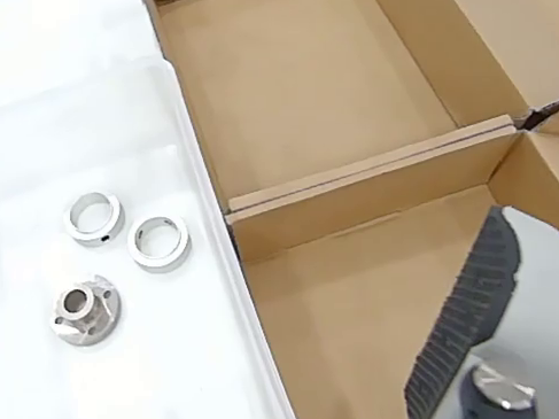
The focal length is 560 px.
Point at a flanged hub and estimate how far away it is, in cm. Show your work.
Location: (83, 315)
Edges: (61, 337), (115, 288)
Apparent span = sqrt((115 - 61)**2 + (337 - 288)**2) = 73 px
True span ~ 5.4 cm
Depth = focal length * true span / apparent span = 560 * 5.4 / 73 = 41.4 cm
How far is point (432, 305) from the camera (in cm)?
39.1
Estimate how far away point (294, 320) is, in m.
0.40
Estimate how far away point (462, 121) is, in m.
0.44
